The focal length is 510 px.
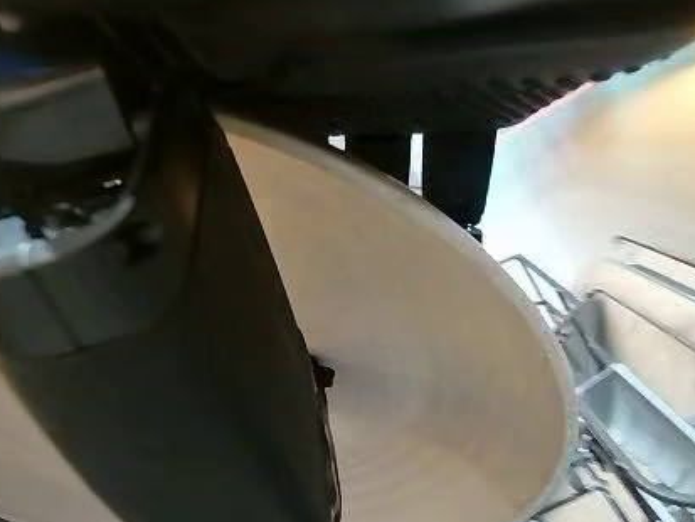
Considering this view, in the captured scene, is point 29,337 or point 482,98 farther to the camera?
point 482,98

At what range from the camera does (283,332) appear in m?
0.074

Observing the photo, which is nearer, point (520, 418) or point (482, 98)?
point (482, 98)

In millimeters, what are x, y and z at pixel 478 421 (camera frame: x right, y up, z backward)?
(37, -46, -143)

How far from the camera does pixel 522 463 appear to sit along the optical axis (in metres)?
0.139

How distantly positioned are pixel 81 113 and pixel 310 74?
1.01 inches

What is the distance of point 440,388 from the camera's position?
0.471 ft

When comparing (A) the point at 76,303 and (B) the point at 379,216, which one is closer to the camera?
(A) the point at 76,303

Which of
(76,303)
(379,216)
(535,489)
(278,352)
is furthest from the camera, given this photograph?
(535,489)

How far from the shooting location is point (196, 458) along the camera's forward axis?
6.3cm

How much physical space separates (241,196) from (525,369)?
0.087 m

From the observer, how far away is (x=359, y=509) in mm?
170

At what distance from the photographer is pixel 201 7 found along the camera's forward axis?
2.05 inches

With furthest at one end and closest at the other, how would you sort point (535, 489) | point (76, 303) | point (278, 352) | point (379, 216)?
1. point (535, 489)
2. point (379, 216)
3. point (278, 352)
4. point (76, 303)

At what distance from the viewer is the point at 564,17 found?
58 mm

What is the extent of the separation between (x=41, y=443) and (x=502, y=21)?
183 millimetres

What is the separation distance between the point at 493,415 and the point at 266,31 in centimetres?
11.6

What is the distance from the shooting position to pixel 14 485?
167 millimetres

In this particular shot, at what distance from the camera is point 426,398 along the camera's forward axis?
14.8 cm

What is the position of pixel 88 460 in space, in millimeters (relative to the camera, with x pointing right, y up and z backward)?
(-33, -26, -62)

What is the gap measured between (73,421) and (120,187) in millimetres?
29

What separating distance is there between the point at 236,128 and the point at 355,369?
91mm

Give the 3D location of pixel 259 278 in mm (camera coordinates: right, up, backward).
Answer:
(-12, -2, -67)
